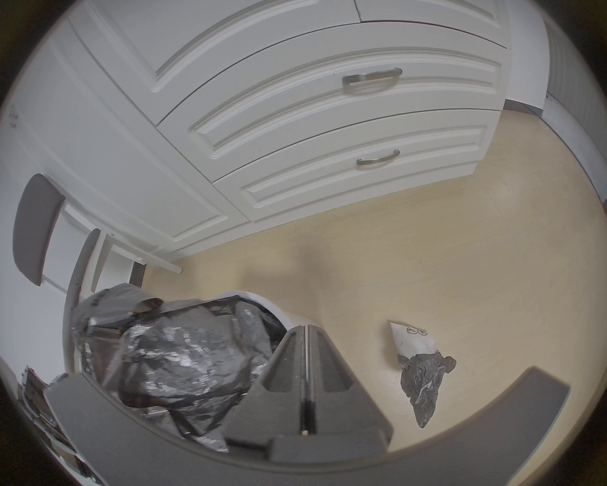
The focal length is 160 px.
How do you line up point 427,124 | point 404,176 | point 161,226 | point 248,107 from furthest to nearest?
point 161,226
point 404,176
point 427,124
point 248,107

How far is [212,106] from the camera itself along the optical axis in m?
0.209

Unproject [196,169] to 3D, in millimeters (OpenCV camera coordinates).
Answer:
(-248, -172, 319)

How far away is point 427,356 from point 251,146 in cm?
48.4

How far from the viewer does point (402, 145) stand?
1.027 feet

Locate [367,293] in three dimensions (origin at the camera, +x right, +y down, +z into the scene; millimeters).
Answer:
(162, 124, 385)

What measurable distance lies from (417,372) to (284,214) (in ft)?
1.651

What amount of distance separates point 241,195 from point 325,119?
27.9 cm

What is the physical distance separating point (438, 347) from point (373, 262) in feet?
0.878

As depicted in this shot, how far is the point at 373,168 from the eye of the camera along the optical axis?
375 mm

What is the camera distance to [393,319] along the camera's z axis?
0.336 m

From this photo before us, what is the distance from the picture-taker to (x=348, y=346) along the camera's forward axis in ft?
1.128

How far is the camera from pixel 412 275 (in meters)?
0.362

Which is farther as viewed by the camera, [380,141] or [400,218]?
[400,218]

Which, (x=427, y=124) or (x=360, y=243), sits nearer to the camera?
(x=427, y=124)

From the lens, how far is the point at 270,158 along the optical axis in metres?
0.330

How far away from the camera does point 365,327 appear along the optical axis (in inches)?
13.80

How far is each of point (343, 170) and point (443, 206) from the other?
338 mm

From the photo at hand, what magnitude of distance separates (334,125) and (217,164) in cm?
26.1

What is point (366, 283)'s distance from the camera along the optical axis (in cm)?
39.6

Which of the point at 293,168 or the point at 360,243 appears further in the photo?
the point at 360,243

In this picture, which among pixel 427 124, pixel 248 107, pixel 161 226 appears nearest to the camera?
pixel 248 107

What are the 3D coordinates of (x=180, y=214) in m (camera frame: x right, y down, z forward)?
(-0.385, -0.091, 0.434)
